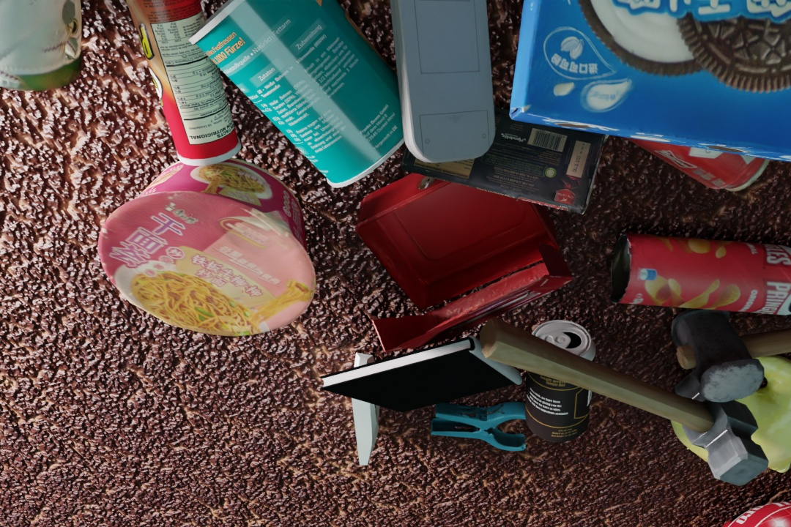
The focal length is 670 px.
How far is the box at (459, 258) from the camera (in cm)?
60.5
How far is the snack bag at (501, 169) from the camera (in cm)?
53.7
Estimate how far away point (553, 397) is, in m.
0.692
